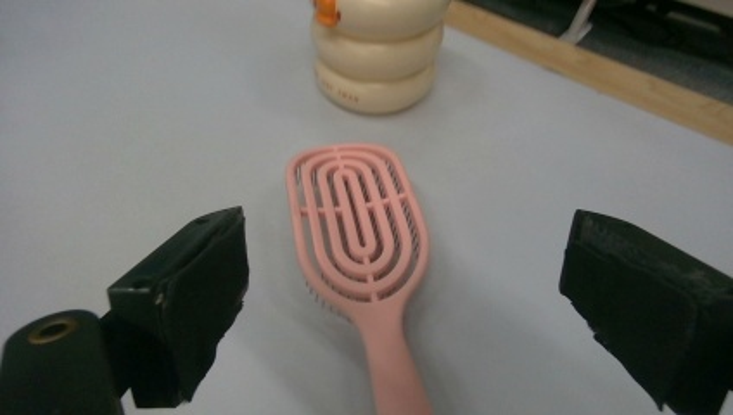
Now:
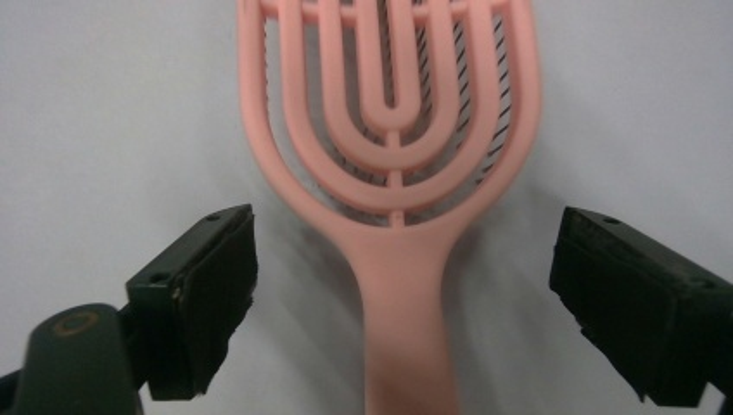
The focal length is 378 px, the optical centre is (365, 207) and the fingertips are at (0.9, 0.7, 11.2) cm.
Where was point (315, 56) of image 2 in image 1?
[326, 229]
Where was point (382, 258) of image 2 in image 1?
[370, 318]
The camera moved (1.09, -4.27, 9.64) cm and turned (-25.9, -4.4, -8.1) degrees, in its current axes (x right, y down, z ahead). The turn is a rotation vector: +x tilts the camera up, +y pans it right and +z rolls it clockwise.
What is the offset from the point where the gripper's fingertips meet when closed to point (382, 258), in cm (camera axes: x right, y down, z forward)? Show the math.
In image 1: (370, 318)
Lens distortion: small
Without the rotation = (370, 318) rotated by (25.9, 4.4, 8.1) degrees = (396, 146)
Parallax in y = 146 - 258 = -112 px
Pixels from centre = 146 - 207 = -61 px
Depth = (focal length * move down - pixels from centre * move ahead) / parallax = (378 * (-4.27) - (-61) * 9.64) / (-112) = (-1614.06 - (-588.04)) / (-112) = -1026.02 / (-112) = 9.2 cm
Right of the camera = (x - centre x) * depth / focal length = (382 - 365) * 9.2 / 378 = 0.4 cm
Down from the camera = (y - centre y) * depth / focal length = (258 - 207) * 9.2 / 378 = 1.2 cm
From the fingertips = (right, down, depth) - fingertips = (0.4, 1.2, 9.2) - (0.9, 0.7, 11.2) = (-0.5, 0.5, -2.0) cm
If I closed now, would that point be between the fingertips? yes
